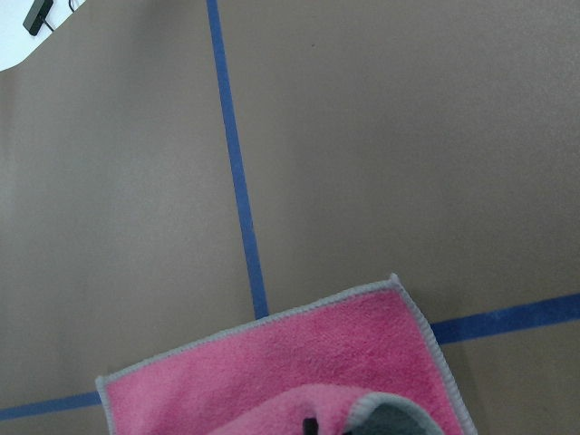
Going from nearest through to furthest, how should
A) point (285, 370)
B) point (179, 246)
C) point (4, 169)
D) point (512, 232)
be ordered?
point (512, 232) < point (285, 370) < point (179, 246) < point (4, 169)

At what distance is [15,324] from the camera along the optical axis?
0.403 m

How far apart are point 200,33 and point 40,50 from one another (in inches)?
10.76

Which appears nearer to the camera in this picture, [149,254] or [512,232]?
[512,232]

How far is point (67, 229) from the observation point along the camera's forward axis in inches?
15.18

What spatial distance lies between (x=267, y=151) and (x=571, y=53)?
0.169 metres

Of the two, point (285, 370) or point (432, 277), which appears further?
point (285, 370)

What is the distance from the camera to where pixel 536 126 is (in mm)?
191

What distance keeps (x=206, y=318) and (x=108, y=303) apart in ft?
0.350

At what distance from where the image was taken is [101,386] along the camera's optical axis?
31.1cm

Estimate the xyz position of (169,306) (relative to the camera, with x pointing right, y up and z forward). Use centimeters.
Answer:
(-8.5, -6.4, 29.5)

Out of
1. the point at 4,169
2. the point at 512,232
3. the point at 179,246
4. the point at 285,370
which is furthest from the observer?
the point at 4,169

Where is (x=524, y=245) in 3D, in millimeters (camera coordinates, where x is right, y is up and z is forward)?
(103, -13, 185)

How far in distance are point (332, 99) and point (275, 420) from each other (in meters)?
0.179

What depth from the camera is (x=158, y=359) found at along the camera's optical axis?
11.38 inches

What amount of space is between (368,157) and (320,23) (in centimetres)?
10.3

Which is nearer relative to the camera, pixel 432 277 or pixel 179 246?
pixel 432 277

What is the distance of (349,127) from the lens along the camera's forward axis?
245 mm

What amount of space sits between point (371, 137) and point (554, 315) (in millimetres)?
124

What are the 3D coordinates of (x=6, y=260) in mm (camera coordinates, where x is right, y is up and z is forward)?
(-298, -47, 438)

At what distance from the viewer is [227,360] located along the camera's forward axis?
0.256m

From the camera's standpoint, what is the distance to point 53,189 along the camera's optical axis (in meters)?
0.414

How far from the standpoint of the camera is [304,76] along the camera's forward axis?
270mm
